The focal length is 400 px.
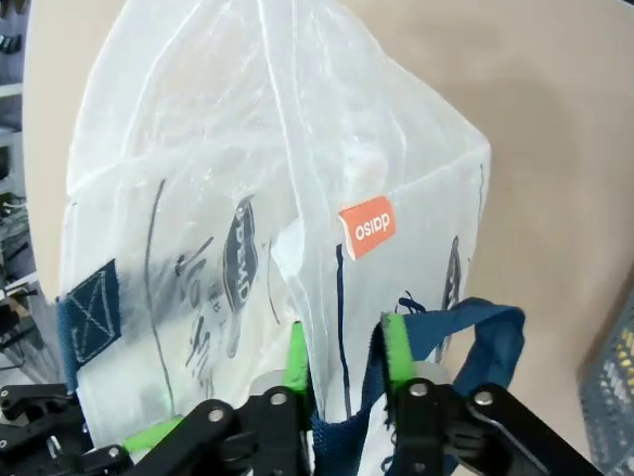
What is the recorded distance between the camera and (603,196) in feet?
0.937

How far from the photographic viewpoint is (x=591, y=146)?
28.1cm

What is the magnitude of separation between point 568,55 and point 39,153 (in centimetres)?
79.7

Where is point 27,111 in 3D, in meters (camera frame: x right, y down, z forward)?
(-0.549, -0.252, 0.588)

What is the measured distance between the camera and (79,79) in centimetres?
50.3

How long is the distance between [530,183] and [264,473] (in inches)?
12.83

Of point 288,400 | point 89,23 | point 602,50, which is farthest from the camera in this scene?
point 89,23

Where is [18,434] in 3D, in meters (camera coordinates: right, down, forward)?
(-0.153, 0.100, 0.144)

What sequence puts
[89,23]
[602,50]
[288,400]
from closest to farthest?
[288,400] < [602,50] < [89,23]

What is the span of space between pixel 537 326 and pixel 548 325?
0.49 inches

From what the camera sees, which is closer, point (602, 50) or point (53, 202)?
point (602, 50)

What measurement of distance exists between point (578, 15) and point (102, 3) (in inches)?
23.42

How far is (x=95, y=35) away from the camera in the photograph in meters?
0.469

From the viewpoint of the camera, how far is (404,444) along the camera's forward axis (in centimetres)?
7.8

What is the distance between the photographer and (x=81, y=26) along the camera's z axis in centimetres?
47.8

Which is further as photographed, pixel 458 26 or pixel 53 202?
pixel 53 202

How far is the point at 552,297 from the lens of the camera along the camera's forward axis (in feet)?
1.064

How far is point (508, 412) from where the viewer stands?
84 mm

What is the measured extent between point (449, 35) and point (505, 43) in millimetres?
51

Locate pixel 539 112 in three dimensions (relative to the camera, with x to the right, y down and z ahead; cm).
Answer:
(19.2, -11.0, 29.4)

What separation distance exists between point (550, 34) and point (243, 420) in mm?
362

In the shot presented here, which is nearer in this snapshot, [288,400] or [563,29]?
[288,400]

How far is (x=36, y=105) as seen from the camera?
57.1 centimetres
